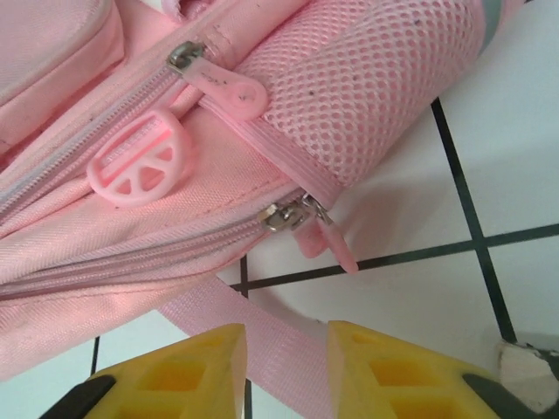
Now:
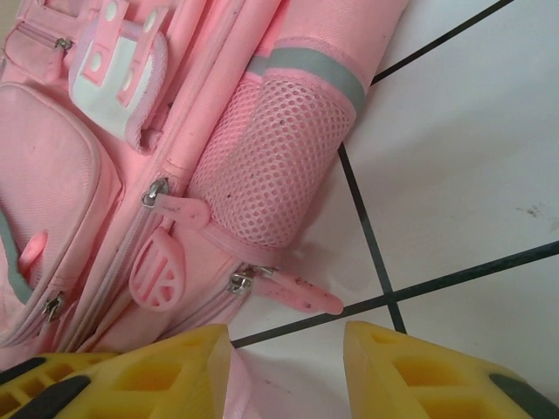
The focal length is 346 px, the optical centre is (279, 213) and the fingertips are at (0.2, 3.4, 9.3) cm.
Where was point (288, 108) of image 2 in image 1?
[430, 9]
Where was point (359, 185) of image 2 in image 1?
[454, 143]
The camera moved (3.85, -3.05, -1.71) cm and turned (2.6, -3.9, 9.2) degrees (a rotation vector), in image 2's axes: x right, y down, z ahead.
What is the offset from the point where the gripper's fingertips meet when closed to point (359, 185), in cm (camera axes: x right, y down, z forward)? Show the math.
Match in image 1: (454, 143)
Lens distortion: small
Without the rotation = (454, 143) rotated by (-2.6, 3.9, -9.2) degrees = (470, 127)
Parallax in x = 470 - 359 = 111 px
Pixels from centre = 470 - 279 = 191 px
Depth = (focal length * move right - pixels from centre * move ahead) / parallax = (346 * 3.85 - 191 * (-1.71)) / 111 = (1332.1 - (-326.61)) / 111 = 1658.71 / 111 = 14.9 cm
Right of the camera = (x - centre x) * depth / focal length = (359 - 279) * 14.9 / 346 = 3.4 cm
Down from the camera = (y - centre y) * depth / focal length = (185 - 213) * 14.9 / 346 = -1.2 cm
Offset = (right, down, depth) - fingertips = (3.4, -1.2, 14.9) - (0.2, 3.4, 9.3) = (3.2, -4.6, 5.6) cm
Between the fingers? no
